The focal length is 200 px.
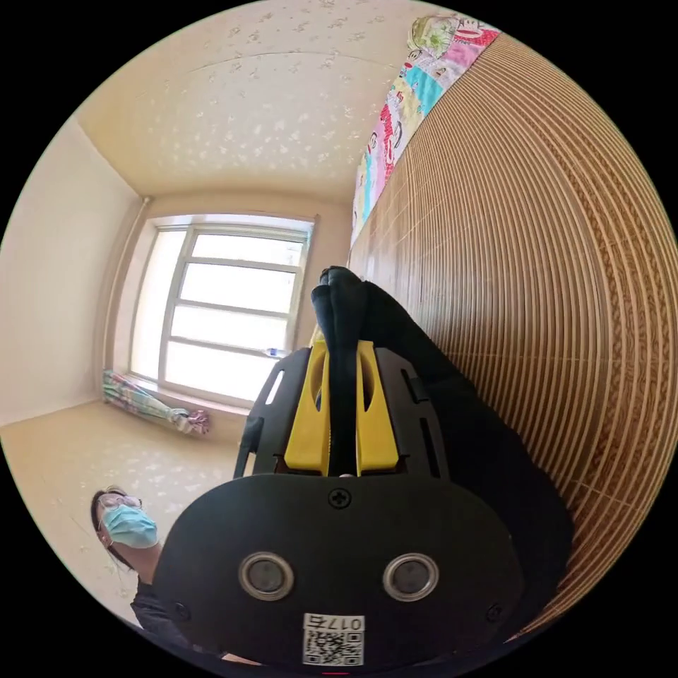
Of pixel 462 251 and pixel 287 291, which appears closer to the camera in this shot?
pixel 462 251

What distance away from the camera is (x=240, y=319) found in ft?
5.607

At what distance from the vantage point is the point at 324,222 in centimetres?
159.4

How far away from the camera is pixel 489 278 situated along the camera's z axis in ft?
0.651

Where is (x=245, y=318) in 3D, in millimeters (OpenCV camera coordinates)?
(-884, -257, 1715)

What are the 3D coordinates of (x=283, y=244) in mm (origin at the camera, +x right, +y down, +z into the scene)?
(-566, -1019, 1780)

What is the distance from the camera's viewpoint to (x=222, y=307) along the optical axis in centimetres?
167.3

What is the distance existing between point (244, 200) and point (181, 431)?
7.437 ft

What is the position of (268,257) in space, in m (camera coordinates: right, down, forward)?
(-0.701, -0.869, 1.756)

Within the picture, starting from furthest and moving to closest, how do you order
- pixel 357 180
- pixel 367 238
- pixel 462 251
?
pixel 357 180, pixel 367 238, pixel 462 251

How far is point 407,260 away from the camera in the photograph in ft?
1.377

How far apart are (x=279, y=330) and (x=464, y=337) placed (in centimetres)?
168.7

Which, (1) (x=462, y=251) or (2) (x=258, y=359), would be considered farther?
(2) (x=258, y=359)

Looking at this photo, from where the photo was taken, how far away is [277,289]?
5.788ft

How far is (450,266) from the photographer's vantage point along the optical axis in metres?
0.274

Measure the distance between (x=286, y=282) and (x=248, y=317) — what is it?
1.566ft

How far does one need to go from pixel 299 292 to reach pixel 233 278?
28.68 inches

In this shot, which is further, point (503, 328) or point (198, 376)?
point (198, 376)

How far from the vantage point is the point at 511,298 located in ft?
0.543

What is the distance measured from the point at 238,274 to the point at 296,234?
2.275 feet

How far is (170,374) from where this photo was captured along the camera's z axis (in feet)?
5.230

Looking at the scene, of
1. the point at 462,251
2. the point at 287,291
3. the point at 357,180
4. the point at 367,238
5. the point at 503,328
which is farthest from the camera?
the point at 287,291

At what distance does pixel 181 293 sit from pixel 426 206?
7.341ft
